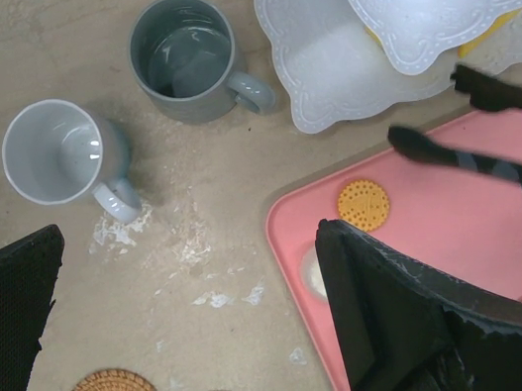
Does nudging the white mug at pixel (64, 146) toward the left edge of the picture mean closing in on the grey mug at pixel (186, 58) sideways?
No.
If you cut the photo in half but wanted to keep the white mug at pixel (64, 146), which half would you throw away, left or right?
Right.
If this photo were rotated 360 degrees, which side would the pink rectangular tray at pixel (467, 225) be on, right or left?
Right.
